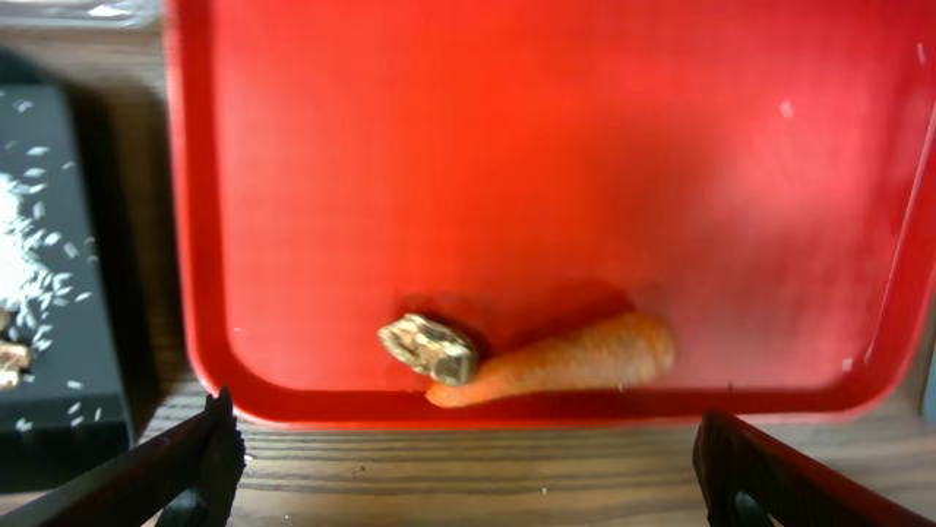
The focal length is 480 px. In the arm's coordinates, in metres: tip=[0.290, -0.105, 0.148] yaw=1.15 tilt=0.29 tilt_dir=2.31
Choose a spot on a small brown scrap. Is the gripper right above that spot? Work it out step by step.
Small brown scrap: pixel (426, 347)
Spot straight below the gripper: (432, 270)
Offset right in the image ≈ -0.004 m
Offset up in the image ≈ -0.035 m
Image right, in the arm's axes = (cos(yaw), sin(yaw)) = (cos(1.15), sin(1.15)) = (0.408, 0.913)
Image up, in the arm's axes = (-sin(yaw), cos(yaw)) = (-0.913, 0.408)
Move = offset right × image right + offset up × image up = -0.004 × (0.408, 0.913) + (-0.035) × (-0.913, 0.408) = (0.030, -0.018) m
Target = tip + move = (0.290, -0.105) + (0.030, -0.018) = (0.320, -0.123) m
Distance to move = √(0.030² + (-0.018)²) = 0.035 m
Lined up (within 0.02 m)? 0.035 ≥ 0.02, so no
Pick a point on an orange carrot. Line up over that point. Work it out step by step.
Orange carrot: pixel (563, 359)
Spot straight below the gripper: (432, 270)
Offset right in the image ≈ 0.066 m
Offset up in the image ≈ -0.043 m
Image right, in the arm's axes = (cos(yaw), sin(yaw)) = (cos(1.15), sin(1.15)) = (0.408, 0.913)
Image up, in the arm's axes = (-sin(yaw), cos(yaw)) = (-0.913, 0.408)
Move = offset right × image right + offset up × image up = 0.066 × (0.408, 0.913) + (-0.043) × (-0.913, 0.408) = (0.066, 0.043) m
Target = tip + move = (0.290, -0.105) + (0.066, 0.043) = (0.356, -0.062) m
Distance to move = √(0.066² + 0.043²) = 0.079 m
Lined up already (within 0.02 m)? 0.079 ≥ 0.02, so no
